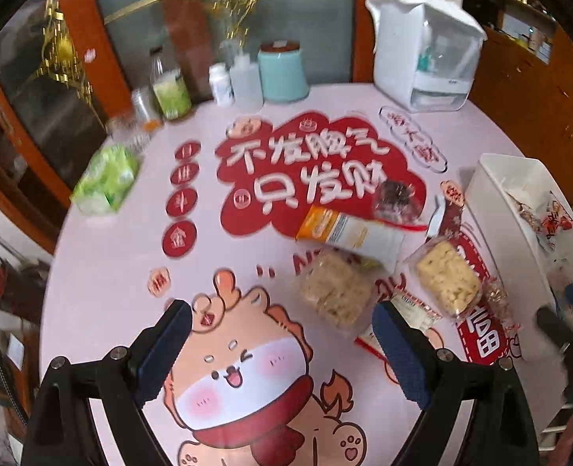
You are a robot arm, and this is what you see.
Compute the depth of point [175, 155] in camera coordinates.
0.43 metres
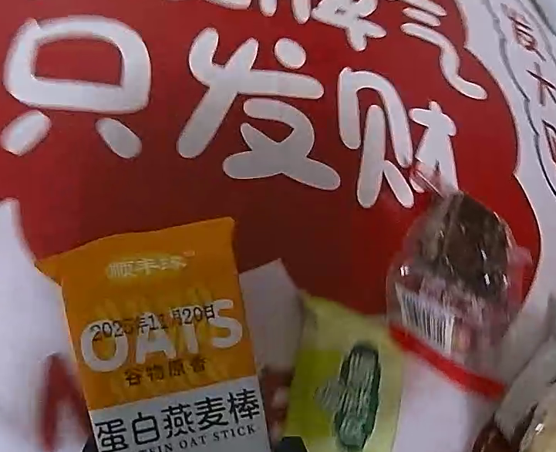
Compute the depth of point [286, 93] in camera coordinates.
0.20 metres
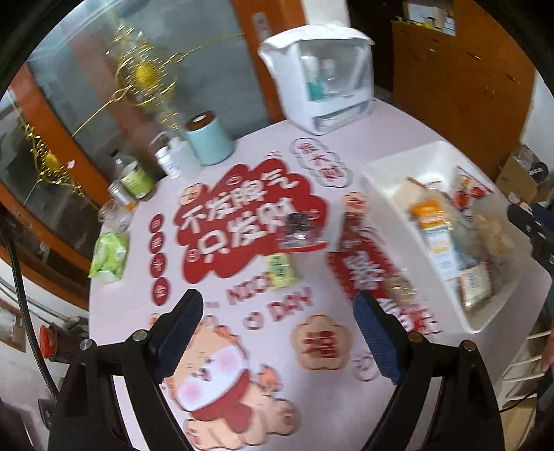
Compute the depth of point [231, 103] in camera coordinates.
0.57 metres
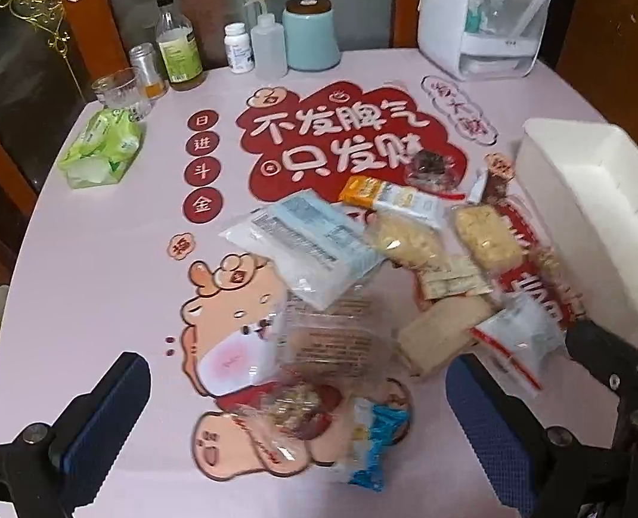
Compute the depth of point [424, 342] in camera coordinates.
0.34 metres
